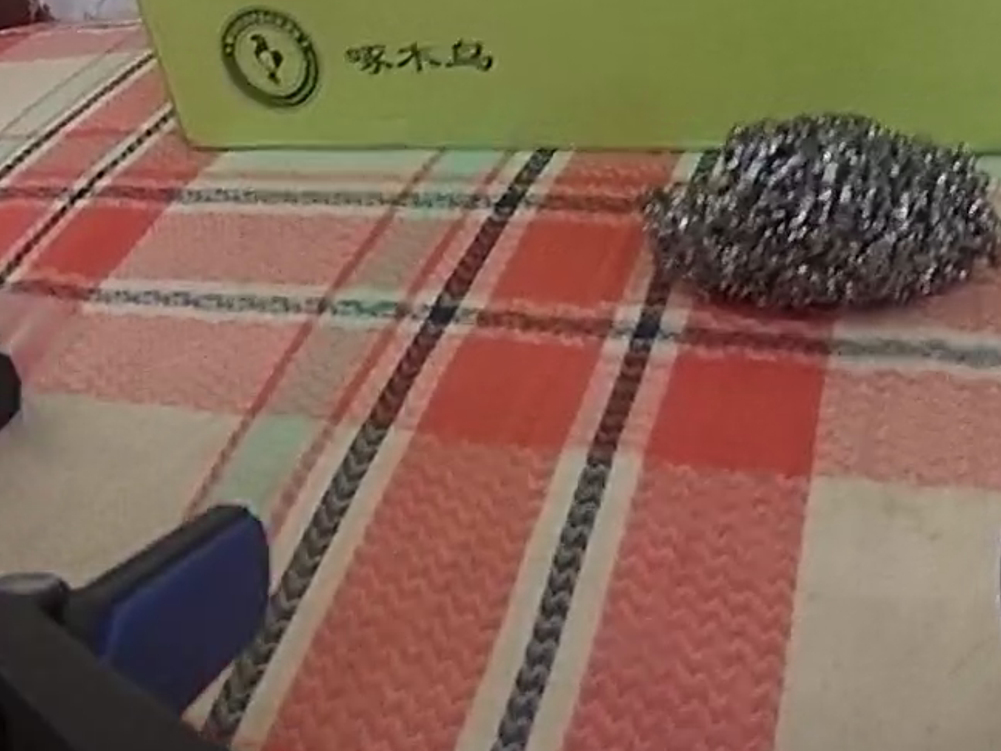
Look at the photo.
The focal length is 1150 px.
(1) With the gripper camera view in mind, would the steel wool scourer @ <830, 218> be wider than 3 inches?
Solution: no
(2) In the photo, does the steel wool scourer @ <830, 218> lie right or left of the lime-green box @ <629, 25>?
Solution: right
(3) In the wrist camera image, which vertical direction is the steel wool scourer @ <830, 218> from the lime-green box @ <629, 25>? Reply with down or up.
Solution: down
